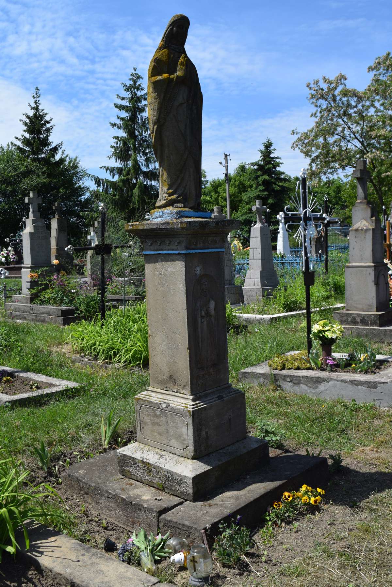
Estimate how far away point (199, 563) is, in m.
2.850
